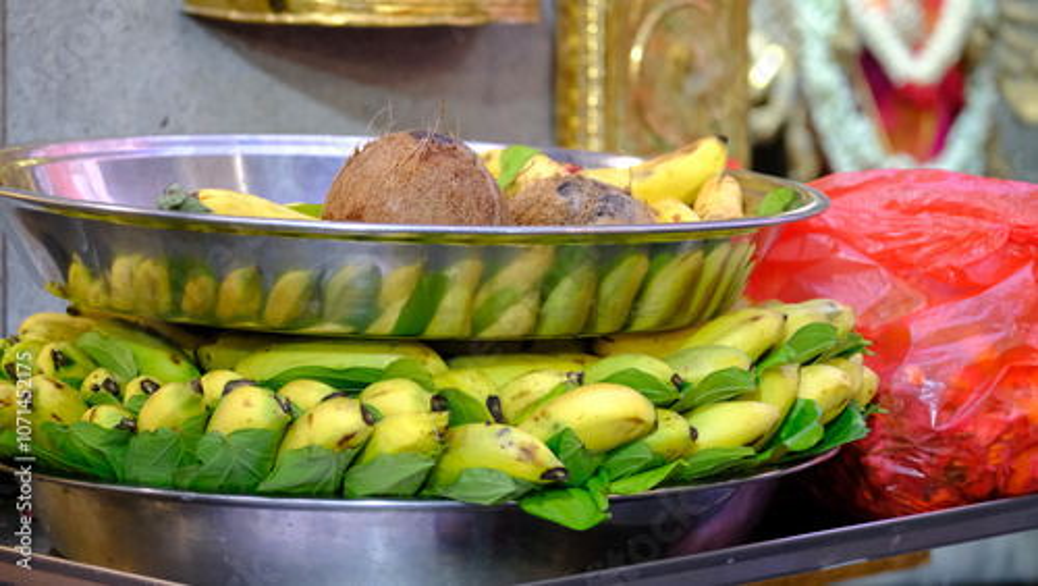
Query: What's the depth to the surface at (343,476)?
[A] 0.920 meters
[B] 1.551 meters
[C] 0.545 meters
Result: [A]
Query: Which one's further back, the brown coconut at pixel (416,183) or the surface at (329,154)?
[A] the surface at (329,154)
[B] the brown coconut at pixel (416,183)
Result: [A]
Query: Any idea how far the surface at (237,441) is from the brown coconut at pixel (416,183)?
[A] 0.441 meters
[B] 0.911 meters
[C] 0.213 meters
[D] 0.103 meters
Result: [C]
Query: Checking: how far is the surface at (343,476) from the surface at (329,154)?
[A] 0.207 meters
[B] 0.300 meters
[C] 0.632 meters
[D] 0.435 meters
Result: [D]
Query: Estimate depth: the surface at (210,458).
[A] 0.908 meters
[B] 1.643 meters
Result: [A]
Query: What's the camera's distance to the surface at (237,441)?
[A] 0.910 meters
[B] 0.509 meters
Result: [A]
